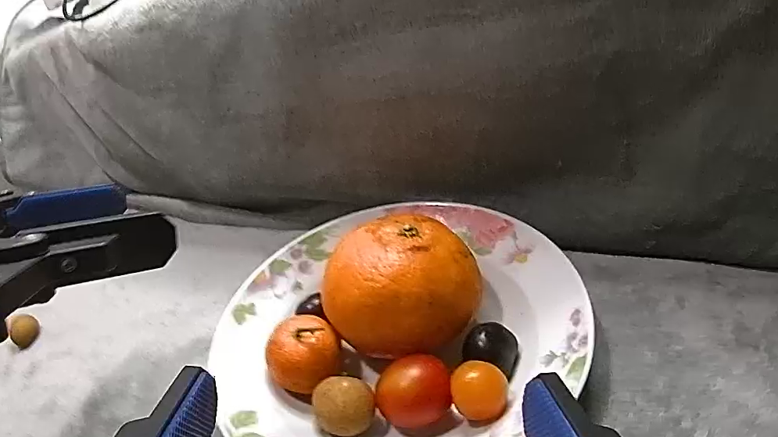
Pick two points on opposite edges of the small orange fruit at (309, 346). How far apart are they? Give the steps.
True size ≈ 3.6 cm
Opposite edges: (271, 375), (332, 330)
Size in the image = √((332 − 271)² + (375 − 330)²) = 76 px
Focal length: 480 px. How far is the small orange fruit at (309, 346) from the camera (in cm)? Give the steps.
Distance = focal length × true size / size in the image = 480 × 3.6 / 76 = 22.7 cm
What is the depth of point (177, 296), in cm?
31.4
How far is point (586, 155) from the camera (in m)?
0.228
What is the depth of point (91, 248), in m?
0.125
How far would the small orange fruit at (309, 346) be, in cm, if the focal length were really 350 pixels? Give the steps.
Distance = focal length × true size / size in the image = 350 × 3.6 / 76 = 16.6 cm
